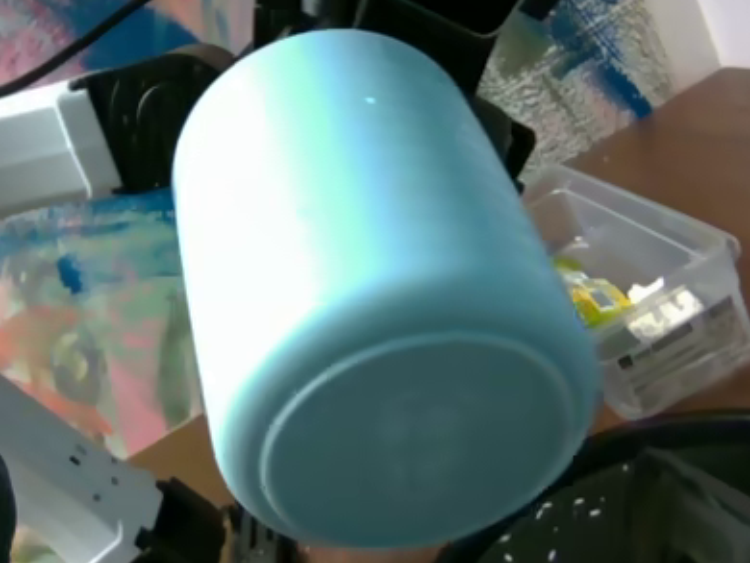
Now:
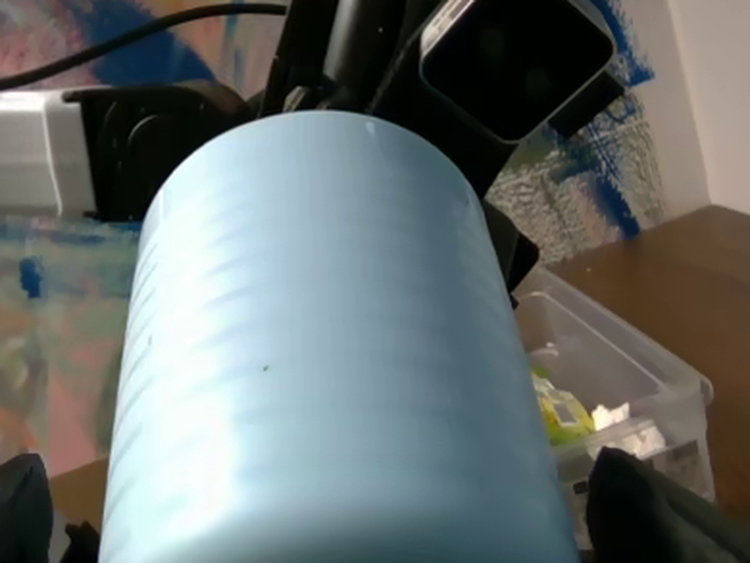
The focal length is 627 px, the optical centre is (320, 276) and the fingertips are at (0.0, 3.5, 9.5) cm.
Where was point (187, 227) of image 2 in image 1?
[213, 144]
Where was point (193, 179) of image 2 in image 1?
[208, 109]
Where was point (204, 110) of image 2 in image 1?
[199, 71]
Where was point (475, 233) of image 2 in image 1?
[458, 103]
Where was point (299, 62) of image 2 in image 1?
[278, 6]
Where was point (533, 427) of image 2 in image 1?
[531, 232]
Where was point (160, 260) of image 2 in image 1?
[196, 177]
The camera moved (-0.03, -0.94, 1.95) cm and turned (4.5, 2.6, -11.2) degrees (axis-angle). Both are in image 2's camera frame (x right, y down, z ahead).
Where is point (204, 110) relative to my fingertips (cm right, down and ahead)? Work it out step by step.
Same point in image 1: (199, 71)
Lens distortion: small
Corrected for the turn = (199, 71) rotated by (-4.5, -2.6, 11.2) degrees = (210, 101)
Parallax in y = 101 - 110 = -9 px, too small to triangulate
Estimated depth ≈ 25.2 cm
Right of the camera = (x - centre x) × depth / focal length = (204 - 320) × 25.2 / 627 = -4.7 cm
Down from the camera = (y - centre y) × depth / focal length = (110 - 276) × 25.2 / 627 = -6.7 cm
Offset = (right, down, depth) - fingertips = (-4.7, -6.7, 25.2) - (0.0, 3.5, 9.5) = (-4.7, -10.2, 15.7) cm
Would closing now pinch that exact spot? no
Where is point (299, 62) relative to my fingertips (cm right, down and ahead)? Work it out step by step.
Same point in image 1: (278, 6)
Lens distortion: small
Corrected for the turn = (278, 6) rotated by (-4.5, -2.6, 11.2) degrees = (298, 56)
Parallax in y = 56 - 62 = -6 px, too small to triangulate
Estimated depth ≈ 25.4 cm
Right of the camera = (x - centre x) × depth / focal length = (299 - 320) × 25.4 / 627 = -0.9 cm
Down from the camera = (y - centre y) × depth / focal length = (62 - 276) × 25.4 / 627 = -8.7 cm
Offset = (right, down, depth) - fingertips = (-0.9, -8.7, 25.4) - (0.0, 3.5, 9.5) = (-0.9, -12.2, 15.9) cm
Would closing now pinch that exact spot? no
